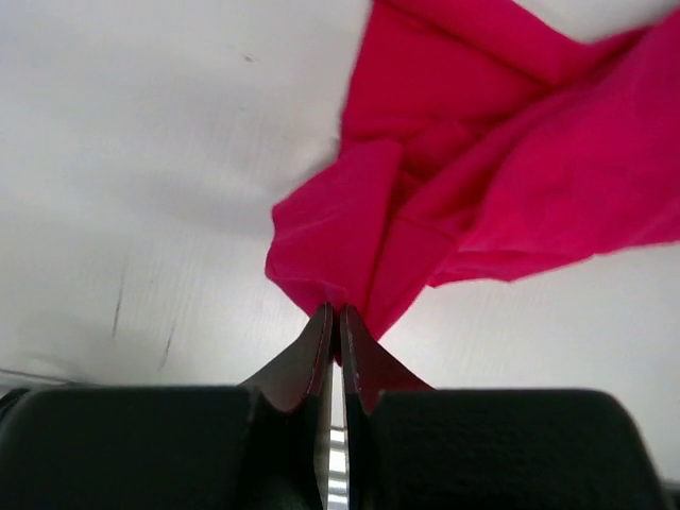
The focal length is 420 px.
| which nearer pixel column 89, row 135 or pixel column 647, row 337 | pixel column 89, row 135 |
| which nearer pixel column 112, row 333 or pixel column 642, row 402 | pixel column 112, row 333 |
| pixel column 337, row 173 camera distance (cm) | 27.7 |
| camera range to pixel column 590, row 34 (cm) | 30.3 |
